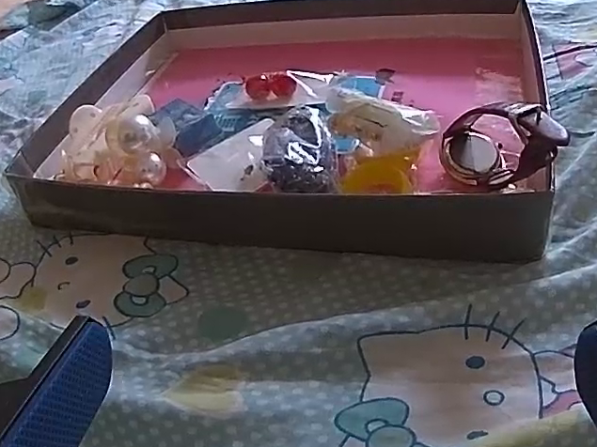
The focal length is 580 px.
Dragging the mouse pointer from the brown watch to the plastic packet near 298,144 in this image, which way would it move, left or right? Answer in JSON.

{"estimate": "left"}

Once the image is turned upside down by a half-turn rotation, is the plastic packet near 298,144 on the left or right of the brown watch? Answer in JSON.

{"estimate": "right"}

